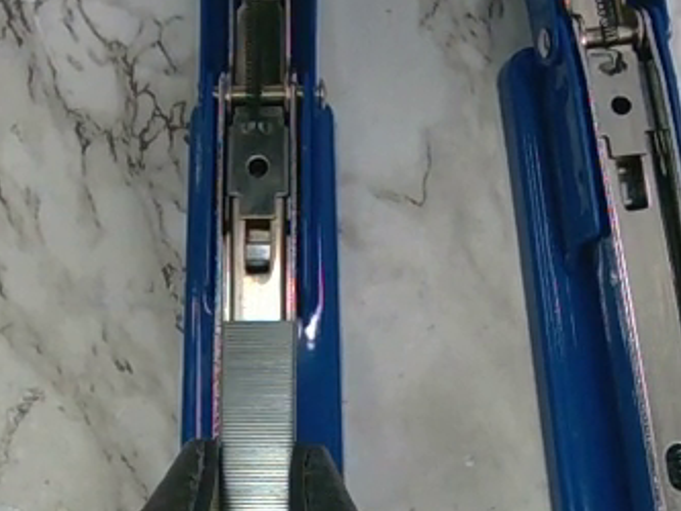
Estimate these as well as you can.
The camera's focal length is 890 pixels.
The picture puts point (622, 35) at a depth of 0.184 meters.
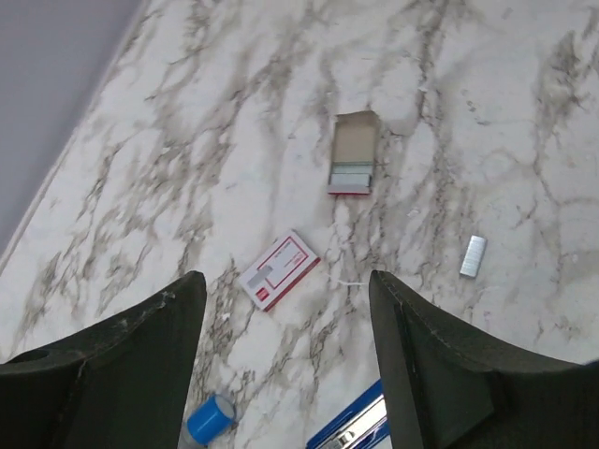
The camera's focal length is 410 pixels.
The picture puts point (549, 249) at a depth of 0.301 meters.
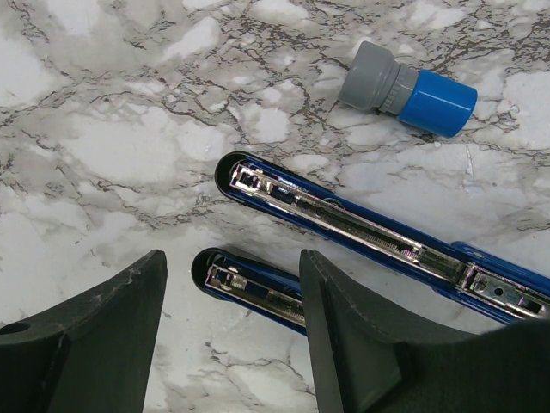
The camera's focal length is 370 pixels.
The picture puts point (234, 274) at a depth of 0.204 meters.
